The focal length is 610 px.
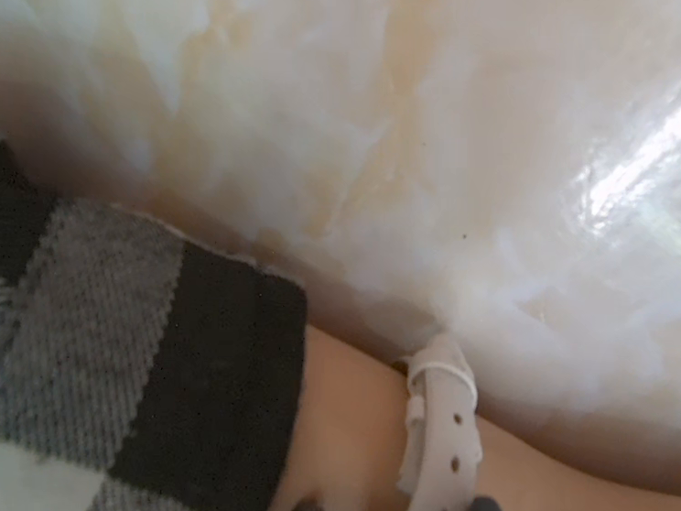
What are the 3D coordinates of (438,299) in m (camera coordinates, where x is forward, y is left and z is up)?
(0.119, -0.020, -0.008)

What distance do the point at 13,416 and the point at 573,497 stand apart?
9.6cm

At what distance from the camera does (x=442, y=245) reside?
111mm

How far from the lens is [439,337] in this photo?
12.3cm

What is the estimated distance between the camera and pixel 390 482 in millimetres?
103

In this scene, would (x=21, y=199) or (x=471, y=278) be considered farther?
(x=471, y=278)

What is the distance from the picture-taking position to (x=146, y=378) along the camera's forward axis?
9.3cm

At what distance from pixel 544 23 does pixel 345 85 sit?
0.105 feet

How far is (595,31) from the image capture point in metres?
0.082

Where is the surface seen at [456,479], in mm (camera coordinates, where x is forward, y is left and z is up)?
(98, -19, -32)

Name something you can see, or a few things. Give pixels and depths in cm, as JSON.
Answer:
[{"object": "watch", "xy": [433, 488], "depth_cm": 9.7}]

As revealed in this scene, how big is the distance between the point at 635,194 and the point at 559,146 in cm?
1.5

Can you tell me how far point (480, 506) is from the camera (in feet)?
0.304

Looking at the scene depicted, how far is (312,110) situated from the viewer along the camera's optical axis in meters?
0.101

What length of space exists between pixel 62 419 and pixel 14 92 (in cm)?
5.8

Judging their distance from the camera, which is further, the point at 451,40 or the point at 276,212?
the point at 276,212

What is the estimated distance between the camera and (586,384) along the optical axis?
12.2 centimetres
